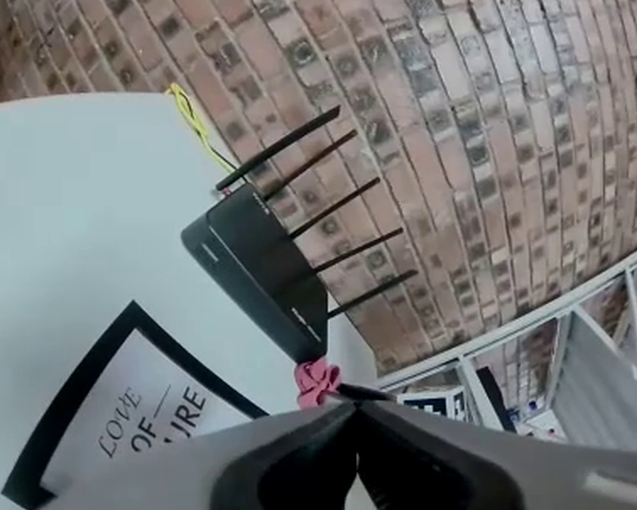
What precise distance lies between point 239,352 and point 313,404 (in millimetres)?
131

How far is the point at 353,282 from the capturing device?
64.7cm

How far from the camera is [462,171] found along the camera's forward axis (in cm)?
50.1

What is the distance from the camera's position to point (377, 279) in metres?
0.64

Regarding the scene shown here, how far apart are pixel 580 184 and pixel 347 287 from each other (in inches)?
28.11

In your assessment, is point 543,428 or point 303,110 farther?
point 543,428

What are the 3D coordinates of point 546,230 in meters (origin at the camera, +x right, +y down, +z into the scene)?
(0.628, -0.084, 0.548)

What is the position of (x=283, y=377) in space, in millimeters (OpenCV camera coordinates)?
(-50, 161, 318)

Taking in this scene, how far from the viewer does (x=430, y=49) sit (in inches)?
15.48

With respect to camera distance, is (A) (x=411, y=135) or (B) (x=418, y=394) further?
(A) (x=411, y=135)

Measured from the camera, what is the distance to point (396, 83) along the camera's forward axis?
430 millimetres

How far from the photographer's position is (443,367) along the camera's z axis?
715 mm

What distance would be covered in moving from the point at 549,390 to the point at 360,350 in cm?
117.9

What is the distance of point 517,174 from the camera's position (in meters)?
0.49

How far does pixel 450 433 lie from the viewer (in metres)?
0.06

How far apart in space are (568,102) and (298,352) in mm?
796

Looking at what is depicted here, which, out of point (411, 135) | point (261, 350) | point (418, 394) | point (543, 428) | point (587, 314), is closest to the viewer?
point (418, 394)

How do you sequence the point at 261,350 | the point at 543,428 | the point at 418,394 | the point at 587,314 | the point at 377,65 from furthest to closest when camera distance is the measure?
the point at 543,428
the point at 587,314
the point at 377,65
the point at 261,350
the point at 418,394

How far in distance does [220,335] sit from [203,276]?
0.07 m

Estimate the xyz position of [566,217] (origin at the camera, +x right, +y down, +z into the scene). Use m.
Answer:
(0.689, -0.126, 0.523)

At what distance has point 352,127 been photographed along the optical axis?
47.5 cm

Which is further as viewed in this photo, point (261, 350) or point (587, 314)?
point (587, 314)

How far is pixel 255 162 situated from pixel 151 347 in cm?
25.9
